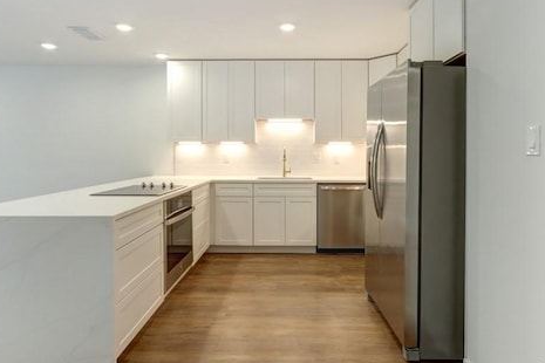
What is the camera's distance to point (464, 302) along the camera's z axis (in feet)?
7.01

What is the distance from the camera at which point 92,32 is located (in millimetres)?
3723

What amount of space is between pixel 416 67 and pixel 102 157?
15.4 ft

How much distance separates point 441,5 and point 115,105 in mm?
4511

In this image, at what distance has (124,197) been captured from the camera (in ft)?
8.88

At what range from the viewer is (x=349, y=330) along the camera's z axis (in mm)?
2608

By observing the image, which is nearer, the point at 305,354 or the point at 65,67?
the point at 305,354

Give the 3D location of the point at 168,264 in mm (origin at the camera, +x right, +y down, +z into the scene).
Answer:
(-848, 669, 3027)

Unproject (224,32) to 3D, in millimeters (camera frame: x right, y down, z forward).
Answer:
(-493, -1547, 3685)

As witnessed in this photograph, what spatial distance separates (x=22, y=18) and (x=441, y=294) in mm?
4175

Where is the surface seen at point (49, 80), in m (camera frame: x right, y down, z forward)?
(-3.23, -1.48, 5.30)

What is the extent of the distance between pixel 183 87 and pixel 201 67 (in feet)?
1.18

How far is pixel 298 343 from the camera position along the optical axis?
2433 mm

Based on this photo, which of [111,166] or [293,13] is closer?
[293,13]

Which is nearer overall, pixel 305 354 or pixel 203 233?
pixel 305 354

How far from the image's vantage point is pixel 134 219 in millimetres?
2315

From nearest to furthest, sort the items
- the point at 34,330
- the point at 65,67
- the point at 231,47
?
1. the point at 34,330
2. the point at 231,47
3. the point at 65,67

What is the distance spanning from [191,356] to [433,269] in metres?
1.56

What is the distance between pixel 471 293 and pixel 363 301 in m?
1.20

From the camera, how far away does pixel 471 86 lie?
1965mm

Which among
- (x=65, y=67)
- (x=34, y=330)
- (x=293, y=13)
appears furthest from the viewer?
(x=65, y=67)

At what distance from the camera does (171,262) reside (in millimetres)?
3123

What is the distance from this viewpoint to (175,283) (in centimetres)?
327
